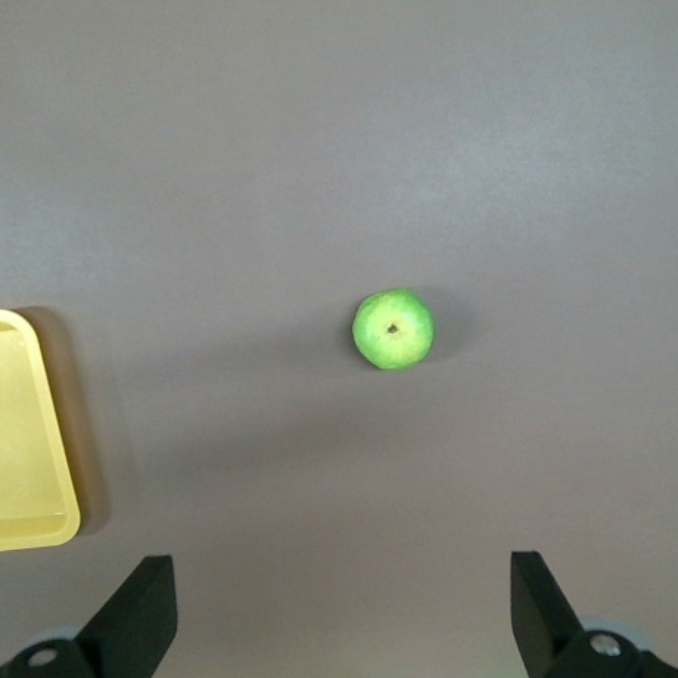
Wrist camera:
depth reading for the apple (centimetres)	52
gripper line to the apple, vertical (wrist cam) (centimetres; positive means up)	4
